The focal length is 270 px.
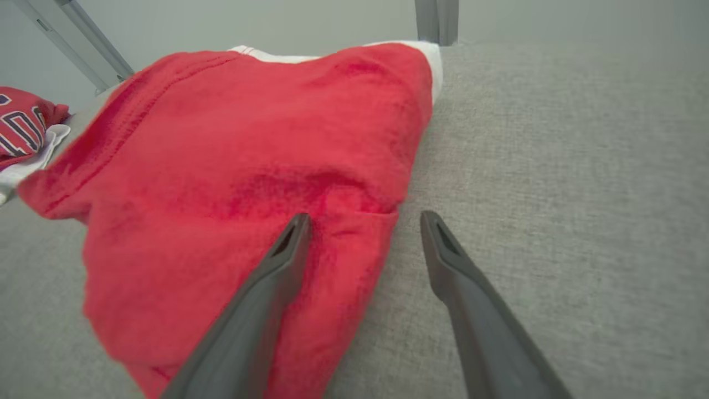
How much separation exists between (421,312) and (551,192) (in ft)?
0.257

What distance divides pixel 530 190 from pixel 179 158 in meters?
0.151

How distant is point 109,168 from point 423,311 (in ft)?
0.477

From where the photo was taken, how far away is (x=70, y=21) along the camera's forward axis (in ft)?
2.558

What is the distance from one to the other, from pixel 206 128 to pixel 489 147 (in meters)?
0.137

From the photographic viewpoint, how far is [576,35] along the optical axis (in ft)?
1.347

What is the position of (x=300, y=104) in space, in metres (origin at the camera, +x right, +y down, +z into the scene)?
(-0.024, -0.041, 0.118)

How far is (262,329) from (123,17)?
1.078m

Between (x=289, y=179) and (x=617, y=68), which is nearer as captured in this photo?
(x=289, y=179)

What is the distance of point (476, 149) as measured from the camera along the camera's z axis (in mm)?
144

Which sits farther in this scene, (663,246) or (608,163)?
(608,163)

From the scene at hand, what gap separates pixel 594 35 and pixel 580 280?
50.2 cm

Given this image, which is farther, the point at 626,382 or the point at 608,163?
the point at 608,163

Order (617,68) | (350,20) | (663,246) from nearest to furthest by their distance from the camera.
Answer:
(663,246), (617,68), (350,20)

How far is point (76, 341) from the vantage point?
0.133 meters

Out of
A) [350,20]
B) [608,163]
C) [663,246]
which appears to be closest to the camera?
[663,246]

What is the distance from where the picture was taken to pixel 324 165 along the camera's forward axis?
0.329 feet

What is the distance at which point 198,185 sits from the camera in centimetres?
10.6

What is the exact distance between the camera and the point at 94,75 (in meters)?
0.862

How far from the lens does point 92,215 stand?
103 millimetres

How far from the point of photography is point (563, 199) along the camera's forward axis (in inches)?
4.56

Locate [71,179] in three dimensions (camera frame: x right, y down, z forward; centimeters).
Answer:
(-12.6, -0.9, 11.7)

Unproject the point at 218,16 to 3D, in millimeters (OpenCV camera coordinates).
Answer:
(-327, -436, 641)
